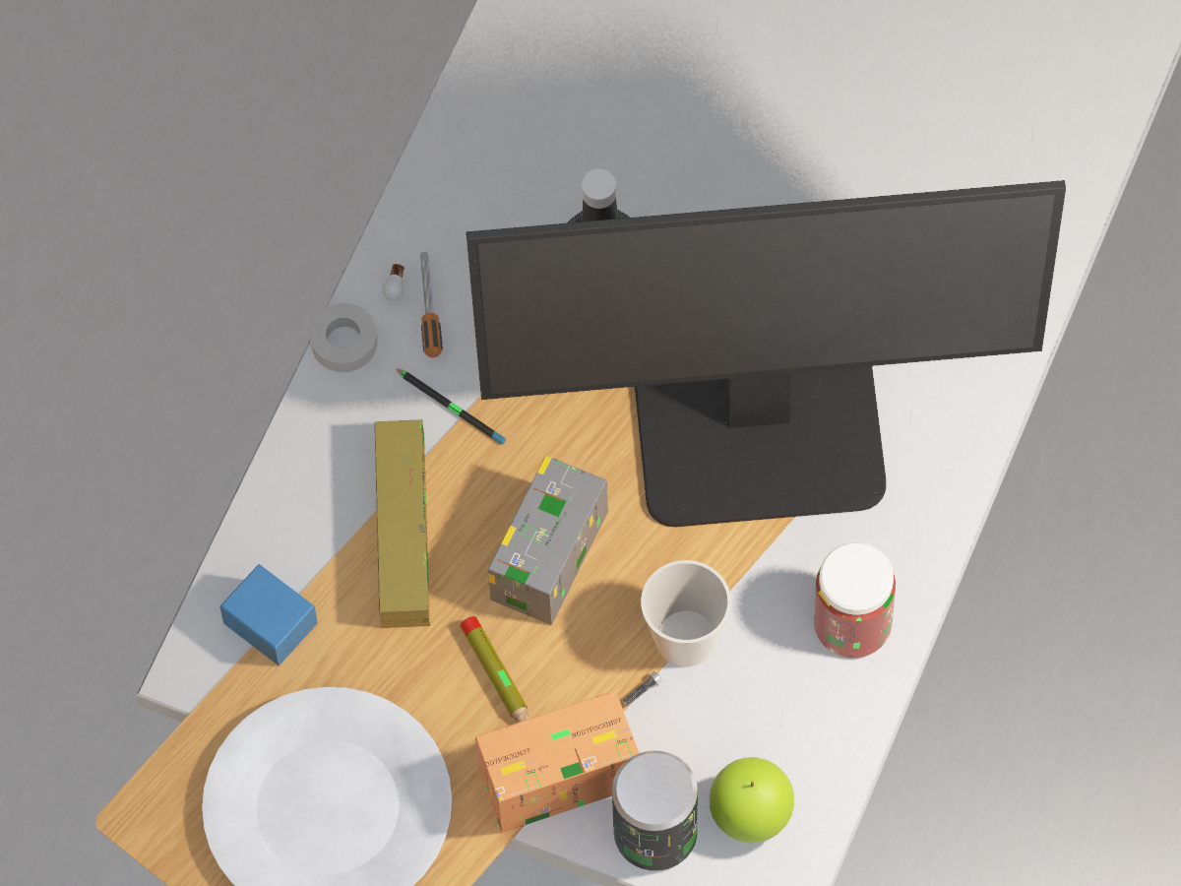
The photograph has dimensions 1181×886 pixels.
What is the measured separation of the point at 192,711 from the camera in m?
4.37

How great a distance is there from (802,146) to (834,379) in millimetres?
252

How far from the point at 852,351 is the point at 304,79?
1.26m

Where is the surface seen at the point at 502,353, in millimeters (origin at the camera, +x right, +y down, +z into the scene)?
(-77, -78, 4259)

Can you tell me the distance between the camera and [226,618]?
14.366ft

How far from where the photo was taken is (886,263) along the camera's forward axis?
4.17 m

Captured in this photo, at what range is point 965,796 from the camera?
5.03 meters

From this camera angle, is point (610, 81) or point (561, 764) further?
point (610, 81)

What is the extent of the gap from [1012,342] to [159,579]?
3.922ft

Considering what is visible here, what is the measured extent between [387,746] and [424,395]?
0.35 meters

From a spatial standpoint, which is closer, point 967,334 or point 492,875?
point 967,334

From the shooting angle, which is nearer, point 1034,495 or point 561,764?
point 561,764

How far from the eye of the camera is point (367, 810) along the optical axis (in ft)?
14.17

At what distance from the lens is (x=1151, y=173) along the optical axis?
17.506ft

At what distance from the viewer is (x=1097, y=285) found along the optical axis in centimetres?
527.9

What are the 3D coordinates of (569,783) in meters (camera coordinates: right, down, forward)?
(-0.019, 0.297, 4.258)

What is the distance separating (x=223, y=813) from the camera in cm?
431.1
